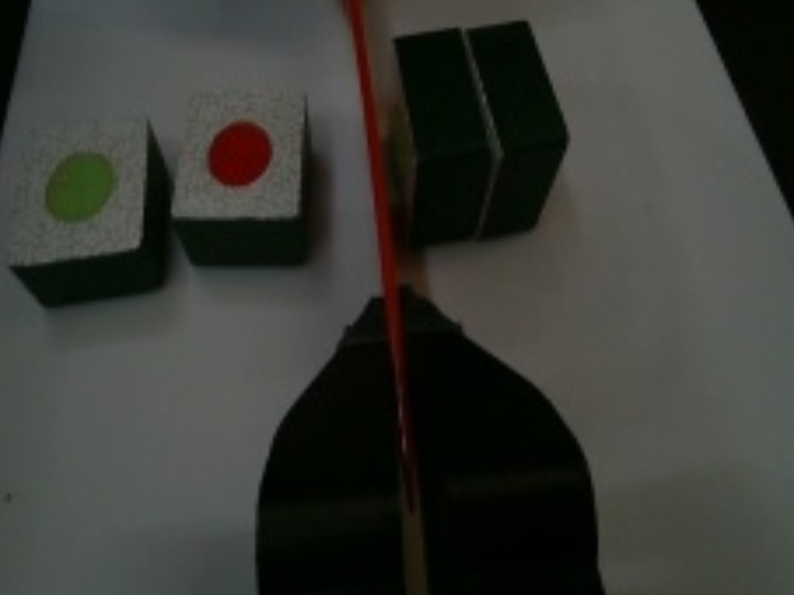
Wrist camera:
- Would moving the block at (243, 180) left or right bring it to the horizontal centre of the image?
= right
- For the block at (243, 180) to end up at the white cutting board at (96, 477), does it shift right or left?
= left
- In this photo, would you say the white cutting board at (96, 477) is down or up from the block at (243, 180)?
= down
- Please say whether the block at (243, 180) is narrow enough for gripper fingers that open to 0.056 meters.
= yes
